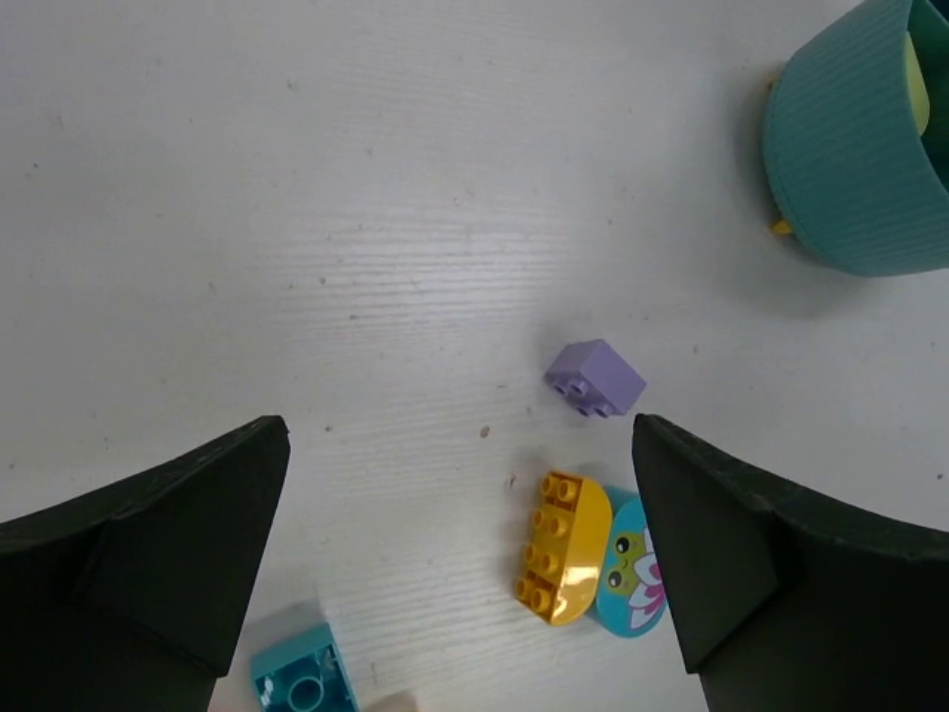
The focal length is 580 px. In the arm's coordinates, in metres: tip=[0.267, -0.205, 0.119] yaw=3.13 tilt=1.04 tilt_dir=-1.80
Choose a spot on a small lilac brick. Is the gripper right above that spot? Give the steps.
Small lilac brick: at (587, 374)
Where the gripper would land: (376, 428)
Error right in the picture ≈ 0.088 m
Error up in the picture ≈ 0.024 m
Picture right, in the arm's axes = (cos(yaw), sin(yaw)) = (cos(3.13), sin(3.13)) = (-1.000, 0.012)
Picture up, in the arm's axes = (-sin(yaw), cos(yaw)) = (-0.012, -1.000)
Move = error right * picture right + error up * picture up = 0.088 * (-1.000, 0.012) + 0.024 * (-0.012, -1.000) = (-0.088, -0.023) m
New position = tip + move = (0.267, -0.205) + (-0.088, -0.023) = (0.179, -0.228) m
Distance to move = sqrt((-0.088)^2 + (-0.023)^2) = 0.091 m
Lined up (within 0.02 m)? 0.091 >= 0.02, so no
